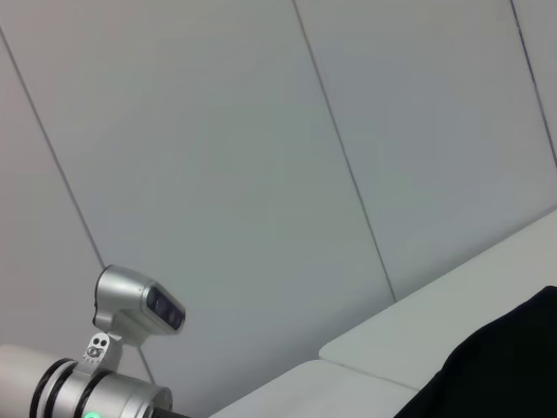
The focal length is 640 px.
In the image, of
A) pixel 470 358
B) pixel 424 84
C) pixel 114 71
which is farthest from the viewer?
pixel 424 84

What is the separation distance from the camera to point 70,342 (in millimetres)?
819

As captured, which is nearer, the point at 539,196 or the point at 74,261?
the point at 74,261

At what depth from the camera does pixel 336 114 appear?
0.951 m

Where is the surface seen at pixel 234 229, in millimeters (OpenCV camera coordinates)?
(-62, 28, 898)

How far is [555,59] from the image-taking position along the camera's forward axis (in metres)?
1.053

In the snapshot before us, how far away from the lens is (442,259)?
1.043 metres

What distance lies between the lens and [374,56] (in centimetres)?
97.0

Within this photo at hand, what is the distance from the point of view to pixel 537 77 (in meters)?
1.092

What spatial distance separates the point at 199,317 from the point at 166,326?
0.341 metres

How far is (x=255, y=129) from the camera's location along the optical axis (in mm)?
902

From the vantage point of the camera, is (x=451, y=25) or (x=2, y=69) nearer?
(x=2, y=69)

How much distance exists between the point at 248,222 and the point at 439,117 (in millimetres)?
361

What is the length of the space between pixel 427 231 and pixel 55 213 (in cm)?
56.3

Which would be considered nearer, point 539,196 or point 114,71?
point 114,71

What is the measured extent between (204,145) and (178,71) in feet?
0.335

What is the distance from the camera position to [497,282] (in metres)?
0.906

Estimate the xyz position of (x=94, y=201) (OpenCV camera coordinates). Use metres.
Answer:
(-0.234, -0.009, 0.823)

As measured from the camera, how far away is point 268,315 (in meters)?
0.924

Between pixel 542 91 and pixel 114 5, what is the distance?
0.708 meters

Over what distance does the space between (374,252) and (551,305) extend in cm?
29.5

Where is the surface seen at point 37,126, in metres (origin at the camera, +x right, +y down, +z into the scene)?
(-0.293, -0.100, 0.792)

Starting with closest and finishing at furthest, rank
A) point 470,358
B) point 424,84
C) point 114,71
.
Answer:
point 470,358
point 114,71
point 424,84
